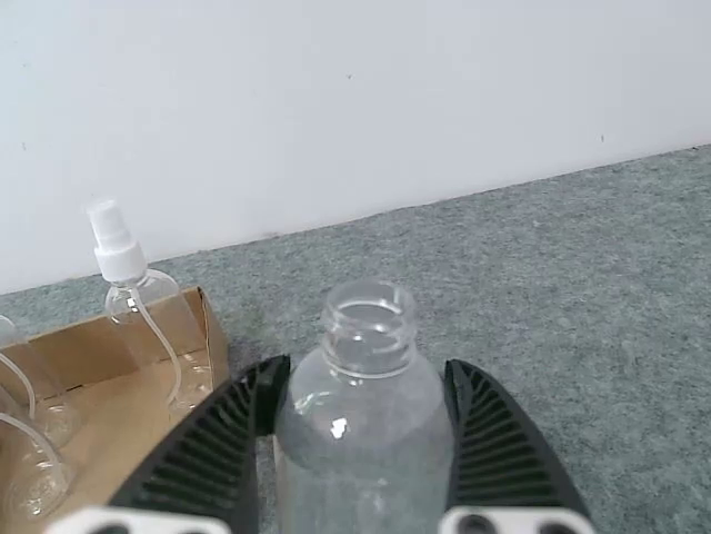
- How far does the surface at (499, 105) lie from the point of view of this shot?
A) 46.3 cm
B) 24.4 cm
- A
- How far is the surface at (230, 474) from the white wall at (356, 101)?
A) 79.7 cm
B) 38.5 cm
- B
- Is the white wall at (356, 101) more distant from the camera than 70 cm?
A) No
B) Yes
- A
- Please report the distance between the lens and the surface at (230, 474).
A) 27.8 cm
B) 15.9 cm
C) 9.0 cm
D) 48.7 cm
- C
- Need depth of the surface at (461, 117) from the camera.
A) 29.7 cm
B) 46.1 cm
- B
